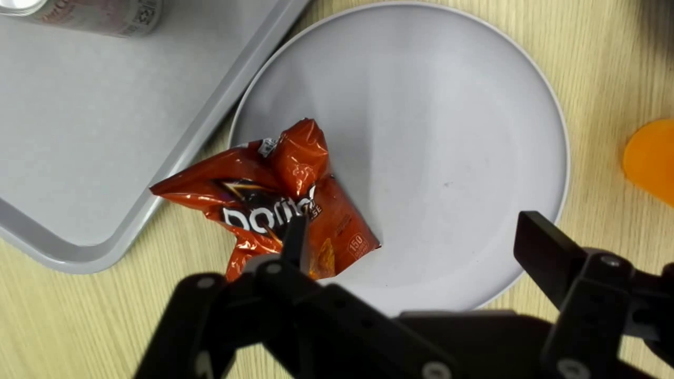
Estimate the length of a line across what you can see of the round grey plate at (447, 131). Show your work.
Real span: about 26.2 cm
Edge pixels: (321, 20), (511, 285)
Apparent span = sqrt((511 - 321)^2 + (285 - 20)^2) = 326 px
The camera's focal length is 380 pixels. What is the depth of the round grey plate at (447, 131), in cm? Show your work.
Distance from the camera = focal length * real span / apparent span = 380 * 26.2 / 326 = 30.5 cm
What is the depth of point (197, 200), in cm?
23.3
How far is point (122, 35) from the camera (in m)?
0.26
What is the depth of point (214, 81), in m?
0.30
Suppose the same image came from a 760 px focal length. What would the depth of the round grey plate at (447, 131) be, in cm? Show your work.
Distance from the camera = focal length * real span / apparent span = 760 * 26.2 / 326 = 61.1 cm
